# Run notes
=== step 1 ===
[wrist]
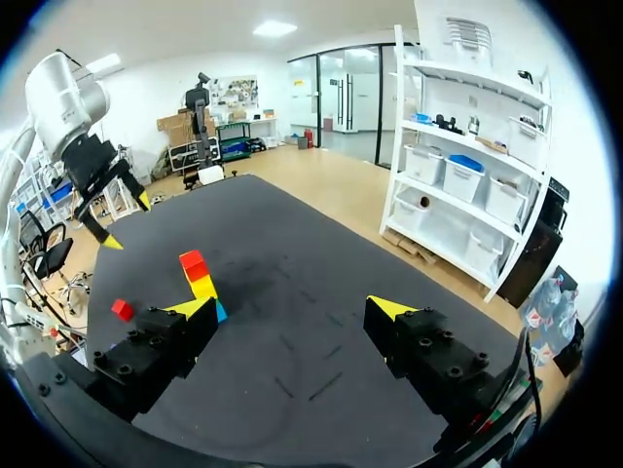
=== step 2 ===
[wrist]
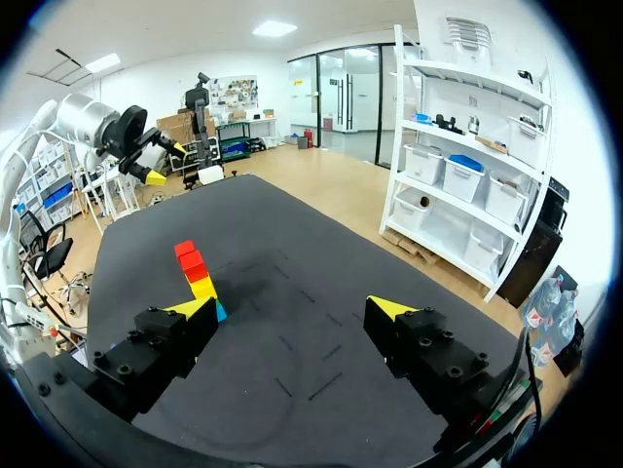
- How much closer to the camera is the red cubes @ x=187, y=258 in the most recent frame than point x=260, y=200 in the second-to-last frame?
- 1.3 feet
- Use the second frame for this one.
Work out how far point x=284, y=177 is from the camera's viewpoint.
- 9.2 feet
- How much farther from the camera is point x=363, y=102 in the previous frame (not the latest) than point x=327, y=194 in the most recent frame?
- 2.0 feet
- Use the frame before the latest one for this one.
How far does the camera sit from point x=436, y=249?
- 4.1 feet
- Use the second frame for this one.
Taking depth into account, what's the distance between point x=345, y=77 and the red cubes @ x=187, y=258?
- 12.9 feet
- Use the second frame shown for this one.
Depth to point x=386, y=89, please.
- 7.9 feet
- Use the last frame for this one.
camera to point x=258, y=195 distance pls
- 2.2 feet
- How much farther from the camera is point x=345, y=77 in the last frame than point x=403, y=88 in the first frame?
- 6.2 feet
